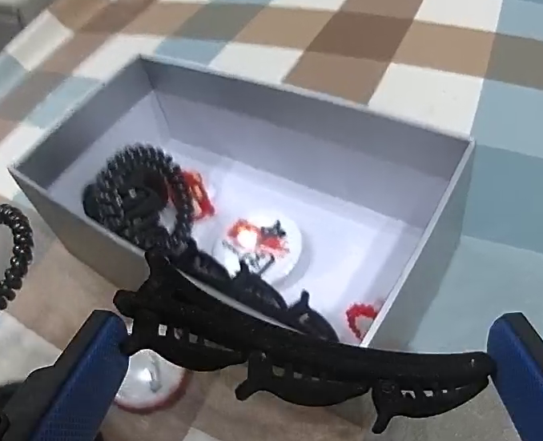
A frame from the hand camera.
Q: Would you say the surface at (238, 254) sits under 13cm away from the camera?
A: Nope
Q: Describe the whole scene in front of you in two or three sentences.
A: An open grey box sits on a cloth with brown, white and blue-grey checks. Inside it are black coiled hair ties, a black hair clip, some small red items and a round white object with red and dark markings. In front of the box, a black hair clip is held between two blue gripper fingers, with another round item and a black coil on the cloth nearby.
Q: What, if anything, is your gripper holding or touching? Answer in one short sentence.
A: It is holding a black hair clip between its blue fingers.
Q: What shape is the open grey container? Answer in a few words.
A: A rectangular box.
Q: depth check: the long black hair clip at pixel (298, 346) vs the surface at (472, 287), which is farther
Answer in a sentence.
A: The surface at (472, 287), it's more distant.
Q: If I'm looking through this camera, how far away is the surface at (382, 157)? Measure in centimetres. A rough figure will do. Answer in a sentence.
A: The depth is 20cm.
Q: In terms of depth, which comes first from the camera: the surface at (370, 24) or the surface at (396, 240)? Tell me briefly.
A: The surface at (396, 240), it seems.
